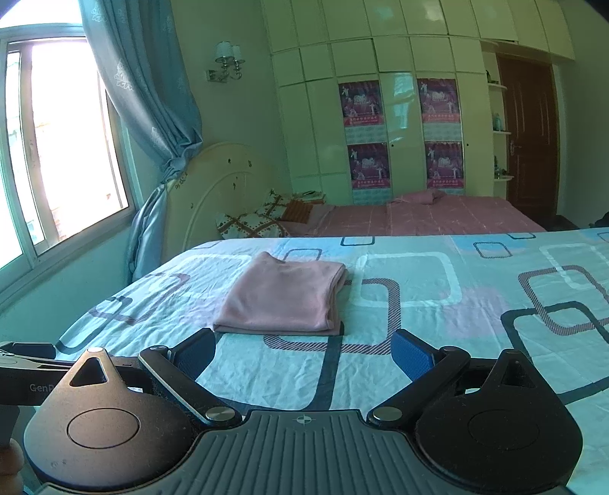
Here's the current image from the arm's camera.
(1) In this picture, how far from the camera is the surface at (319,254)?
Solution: Maybe 0.830 metres.
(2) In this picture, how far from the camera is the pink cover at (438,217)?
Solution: Maybe 1.637 metres.
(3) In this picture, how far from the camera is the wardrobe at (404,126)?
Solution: Maybe 2.331 metres.
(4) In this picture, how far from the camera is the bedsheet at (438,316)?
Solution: Maybe 0.493 metres.
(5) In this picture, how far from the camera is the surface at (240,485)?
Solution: Maybe 0.037 metres.
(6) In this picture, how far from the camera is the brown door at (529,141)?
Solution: Maybe 2.309 metres.
